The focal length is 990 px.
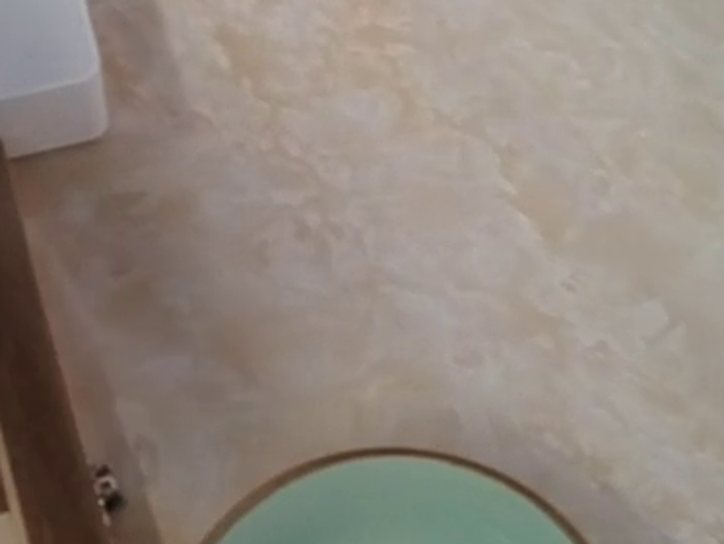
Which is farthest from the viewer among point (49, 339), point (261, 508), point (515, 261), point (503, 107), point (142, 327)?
point (503, 107)

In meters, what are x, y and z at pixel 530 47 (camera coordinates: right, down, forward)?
(0.075, -0.098, 0.428)

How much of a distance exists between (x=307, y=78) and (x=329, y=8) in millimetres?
43

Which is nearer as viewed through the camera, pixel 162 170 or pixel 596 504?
pixel 596 504

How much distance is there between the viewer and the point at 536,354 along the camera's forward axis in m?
0.35

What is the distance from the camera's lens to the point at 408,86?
0.41 metres

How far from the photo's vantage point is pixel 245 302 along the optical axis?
353 mm

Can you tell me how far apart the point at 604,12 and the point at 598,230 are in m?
0.12

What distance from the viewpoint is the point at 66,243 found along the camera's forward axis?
0.36 meters

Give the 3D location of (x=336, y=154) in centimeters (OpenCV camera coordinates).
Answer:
(-1.0, -4.6, 39.0)

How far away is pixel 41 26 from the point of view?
411mm

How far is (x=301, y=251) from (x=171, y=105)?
87mm

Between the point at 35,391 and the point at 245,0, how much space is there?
210 mm

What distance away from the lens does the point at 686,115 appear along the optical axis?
41.7 cm

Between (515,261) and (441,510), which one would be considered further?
(515,261)

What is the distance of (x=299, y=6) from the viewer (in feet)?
1.41

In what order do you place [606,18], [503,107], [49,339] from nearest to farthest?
[49,339] < [503,107] < [606,18]

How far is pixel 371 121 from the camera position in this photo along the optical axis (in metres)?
0.40

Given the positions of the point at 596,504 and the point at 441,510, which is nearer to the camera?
the point at 441,510

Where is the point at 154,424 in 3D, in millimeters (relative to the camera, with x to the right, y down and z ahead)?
(-69, 51, 326)

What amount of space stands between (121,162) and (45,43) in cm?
7.4

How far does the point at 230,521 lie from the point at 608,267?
0.19 m

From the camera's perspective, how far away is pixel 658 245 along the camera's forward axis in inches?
14.98
